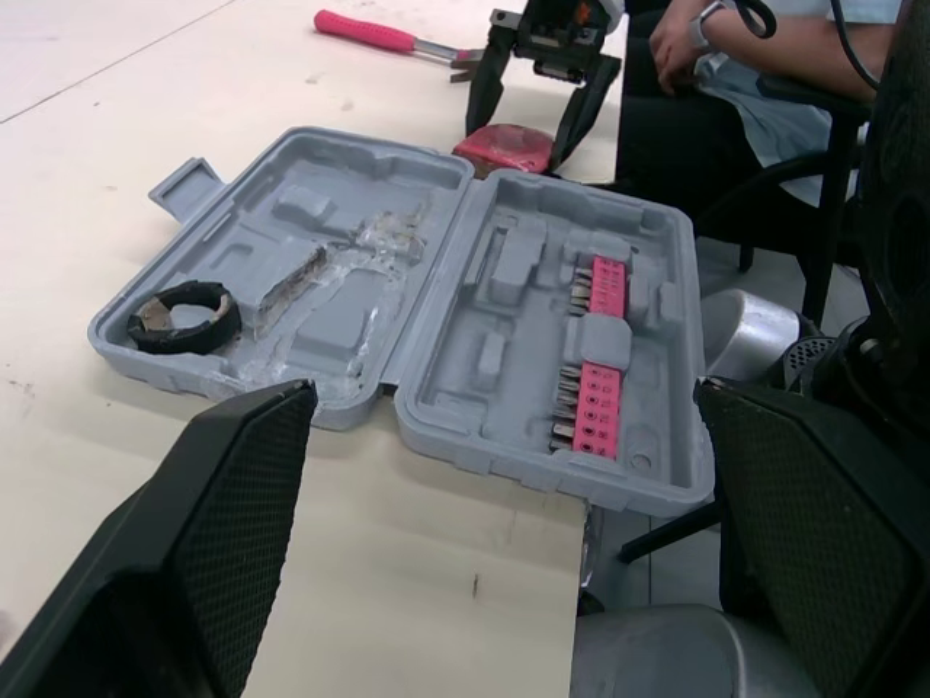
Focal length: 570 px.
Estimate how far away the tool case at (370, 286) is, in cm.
26.2
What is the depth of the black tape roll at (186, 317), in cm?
23.3
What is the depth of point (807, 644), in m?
0.07
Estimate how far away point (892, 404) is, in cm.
23.1
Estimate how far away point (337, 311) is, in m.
0.26
